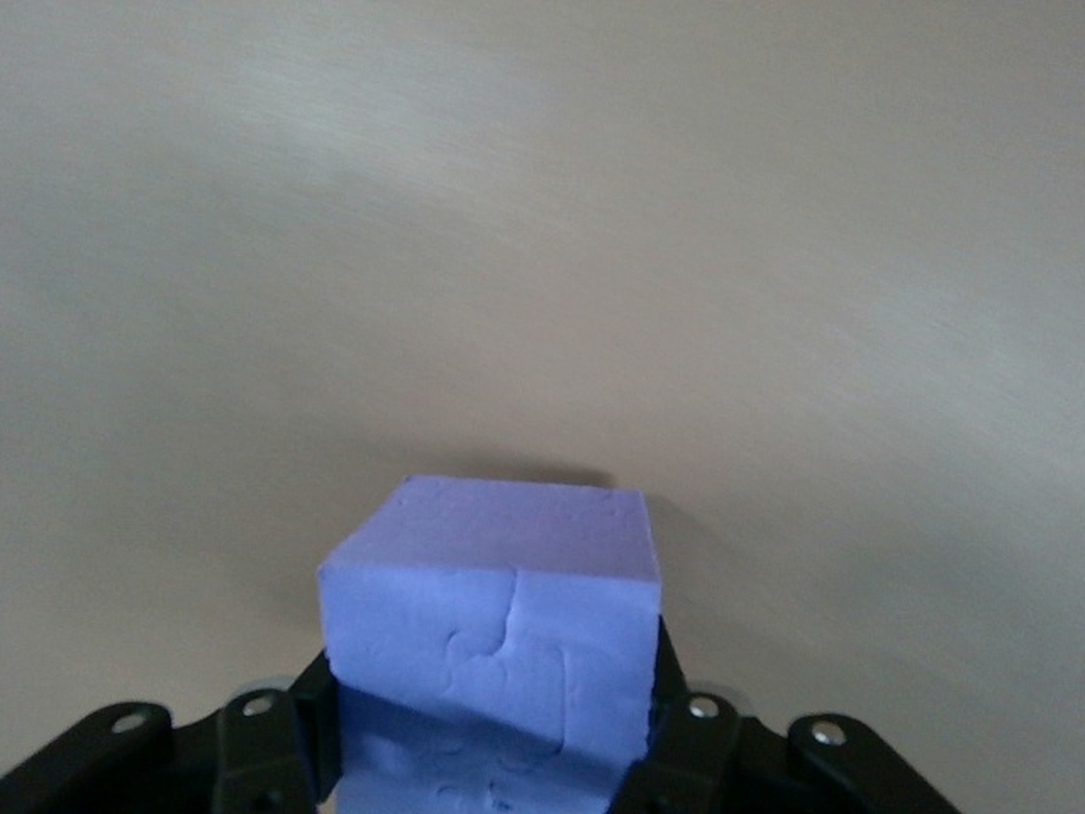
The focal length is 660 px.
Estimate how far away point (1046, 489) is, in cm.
17.1
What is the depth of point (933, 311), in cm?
16.7
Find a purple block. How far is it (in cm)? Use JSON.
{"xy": [492, 606], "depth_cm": 11.4}
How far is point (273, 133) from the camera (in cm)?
17.7
